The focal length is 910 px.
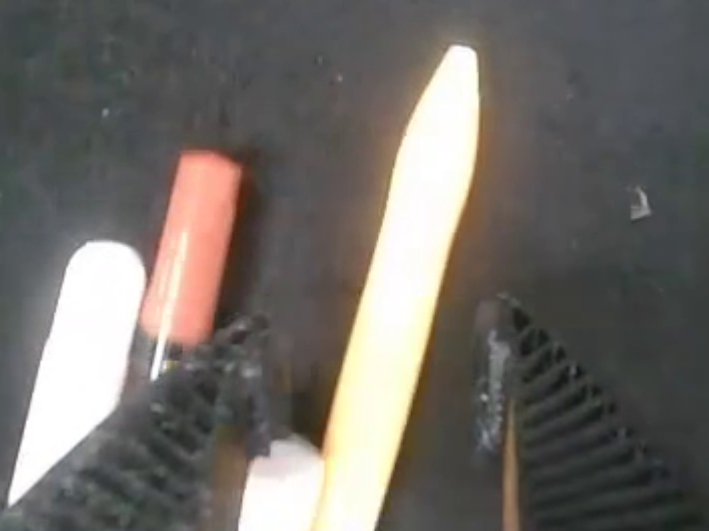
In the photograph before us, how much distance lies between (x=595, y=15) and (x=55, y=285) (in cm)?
8.9

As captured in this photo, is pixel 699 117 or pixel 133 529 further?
pixel 699 117

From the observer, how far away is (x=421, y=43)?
0.431 ft

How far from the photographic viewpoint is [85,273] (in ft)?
0.413

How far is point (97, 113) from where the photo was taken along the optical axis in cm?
13.0

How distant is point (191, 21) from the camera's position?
129 mm

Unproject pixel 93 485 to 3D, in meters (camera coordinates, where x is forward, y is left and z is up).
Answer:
(0.099, 0.028, -0.023)

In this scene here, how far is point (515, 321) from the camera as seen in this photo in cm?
12.3

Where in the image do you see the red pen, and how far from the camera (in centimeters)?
(191,255), 12.5 centimeters

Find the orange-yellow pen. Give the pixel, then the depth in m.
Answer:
(415,213), 0.129 m

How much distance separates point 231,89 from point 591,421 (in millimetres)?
67

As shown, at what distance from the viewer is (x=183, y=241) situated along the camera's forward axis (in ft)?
0.410

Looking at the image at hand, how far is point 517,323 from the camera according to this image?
12.3 cm

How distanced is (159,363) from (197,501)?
33 millimetres

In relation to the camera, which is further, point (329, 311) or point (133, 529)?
point (329, 311)

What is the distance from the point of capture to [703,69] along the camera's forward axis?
13.5cm

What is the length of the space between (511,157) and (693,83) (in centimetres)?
2.9

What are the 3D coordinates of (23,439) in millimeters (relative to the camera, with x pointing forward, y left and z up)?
(138, 49, -26)

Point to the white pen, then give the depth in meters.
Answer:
[77, 363], 0.127 meters
